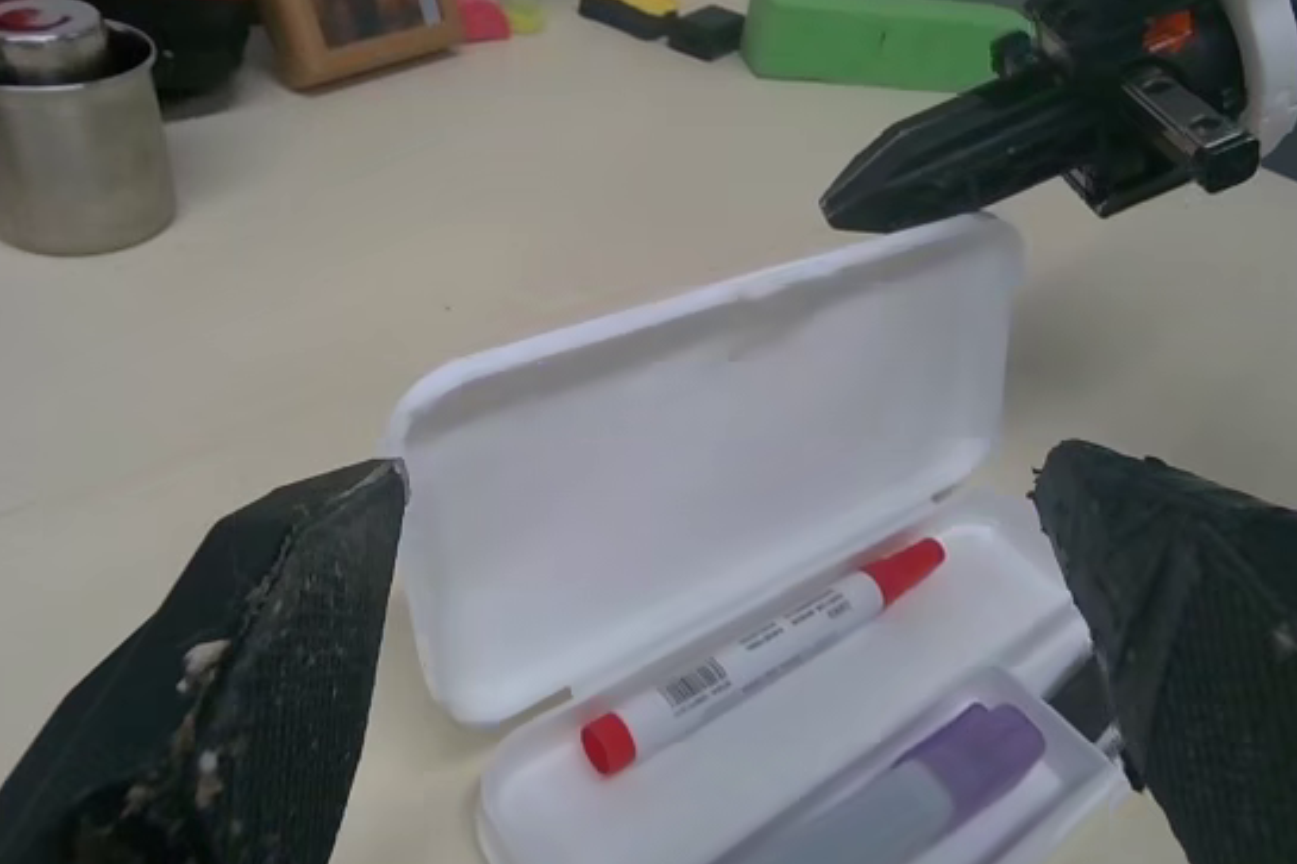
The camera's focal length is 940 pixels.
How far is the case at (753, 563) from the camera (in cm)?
23.2
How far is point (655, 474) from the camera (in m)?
0.232
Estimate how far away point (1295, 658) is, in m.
0.064
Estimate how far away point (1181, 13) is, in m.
0.235
